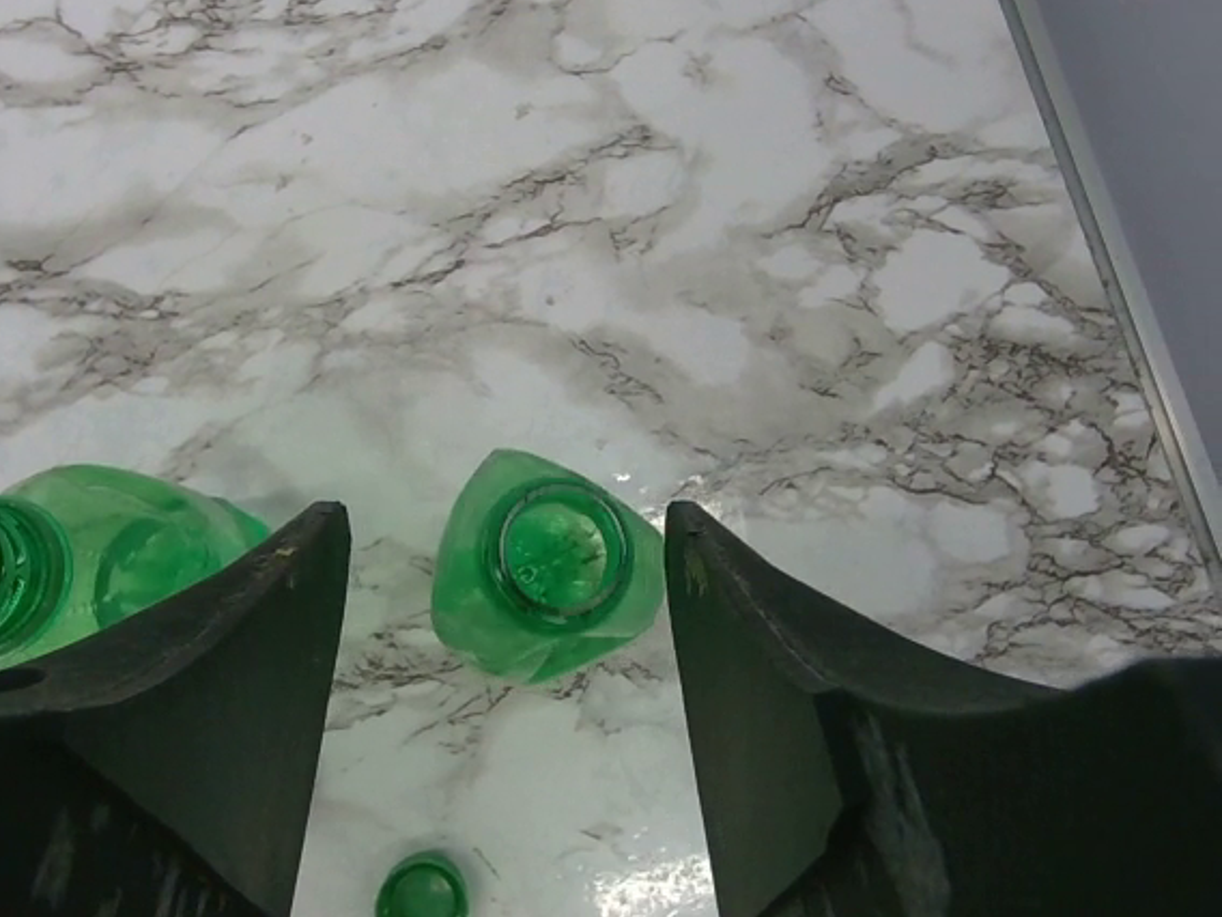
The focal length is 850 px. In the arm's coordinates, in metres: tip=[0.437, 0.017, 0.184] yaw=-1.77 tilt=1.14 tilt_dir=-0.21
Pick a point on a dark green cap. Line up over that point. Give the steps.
Dark green cap: pixel (427, 892)
Going straight down, the gripper lands at: (505, 533)
Offset right in the picture ≈ -0.027 m
Offset up in the picture ≈ -0.099 m
Picture right, in the arm's axes = (cos(yaw), sin(yaw)) = (cos(-1.77), sin(-1.77)) = (-0.198, -0.980)
Picture up, in the arm's axes = (-sin(yaw), cos(yaw)) = (0.980, -0.198)
Move = offset right × picture right + offset up × picture up = -0.027 × (-0.198, -0.980) + (-0.099) × (0.980, -0.198) = (-0.092, 0.046) m
New position = tip + move = (0.437, 0.017) + (-0.092, 0.046) = (0.345, 0.063) m
Distance to move = √((-0.092)² + 0.046²) = 0.103 m
Already lined up (within 0.02 m)? 0.103 ≥ 0.02, so no
